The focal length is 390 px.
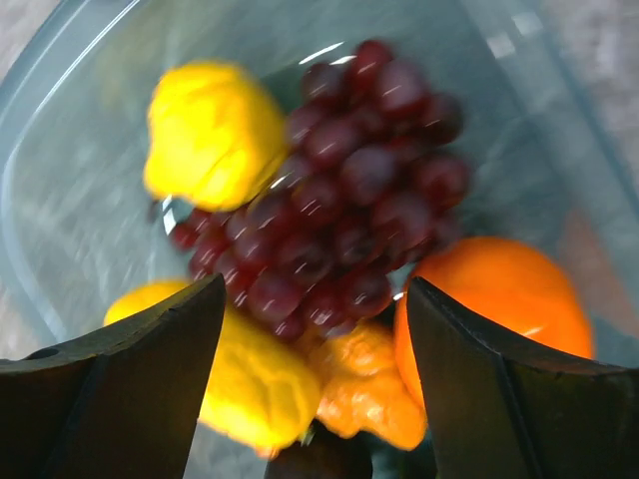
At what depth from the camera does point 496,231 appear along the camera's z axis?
0.20m

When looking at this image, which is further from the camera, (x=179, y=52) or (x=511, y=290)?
(x=179, y=52)

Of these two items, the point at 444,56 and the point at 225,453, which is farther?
the point at 225,453

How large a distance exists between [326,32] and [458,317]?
15.4 centimetres

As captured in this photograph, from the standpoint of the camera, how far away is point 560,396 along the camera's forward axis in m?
0.05

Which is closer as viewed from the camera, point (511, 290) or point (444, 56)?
point (511, 290)

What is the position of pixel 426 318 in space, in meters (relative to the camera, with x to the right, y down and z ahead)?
(0.030, 0.025, 0.119)

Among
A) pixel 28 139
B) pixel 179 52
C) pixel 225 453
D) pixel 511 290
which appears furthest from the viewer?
pixel 225 453

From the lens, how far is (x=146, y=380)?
0.285 feet

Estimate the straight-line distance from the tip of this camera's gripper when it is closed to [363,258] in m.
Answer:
0.02

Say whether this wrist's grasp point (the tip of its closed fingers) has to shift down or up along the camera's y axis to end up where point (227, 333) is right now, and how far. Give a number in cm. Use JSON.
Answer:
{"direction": "down", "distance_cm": 2.8}

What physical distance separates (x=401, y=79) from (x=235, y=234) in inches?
3.87

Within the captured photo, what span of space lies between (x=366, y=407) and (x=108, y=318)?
0.466ft

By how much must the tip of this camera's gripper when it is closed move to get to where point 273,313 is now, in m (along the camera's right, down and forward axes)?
(-0.017, 0.013, 0.010)

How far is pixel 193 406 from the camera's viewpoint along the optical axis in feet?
0.38

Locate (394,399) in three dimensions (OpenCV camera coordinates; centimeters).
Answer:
(3.4, 8.1, 19.6)

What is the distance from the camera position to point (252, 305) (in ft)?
0.54

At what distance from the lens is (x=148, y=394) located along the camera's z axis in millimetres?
88

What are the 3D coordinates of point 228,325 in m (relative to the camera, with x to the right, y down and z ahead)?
(-0.048, 0.043, 0.190)

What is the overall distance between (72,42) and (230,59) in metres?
0.08

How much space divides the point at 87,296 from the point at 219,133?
0.21 m

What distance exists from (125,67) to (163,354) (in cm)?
20.0

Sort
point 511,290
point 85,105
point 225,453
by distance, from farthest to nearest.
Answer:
1. point 225,453
2. point 85,105
3. point 511,290

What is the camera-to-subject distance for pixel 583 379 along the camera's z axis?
46 millimetres

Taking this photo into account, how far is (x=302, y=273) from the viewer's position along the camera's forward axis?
5.87 inches

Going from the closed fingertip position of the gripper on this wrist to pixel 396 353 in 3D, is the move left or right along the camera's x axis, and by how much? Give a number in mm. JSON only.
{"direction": "right", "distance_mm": 38}

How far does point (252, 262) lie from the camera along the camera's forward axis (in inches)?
6.42
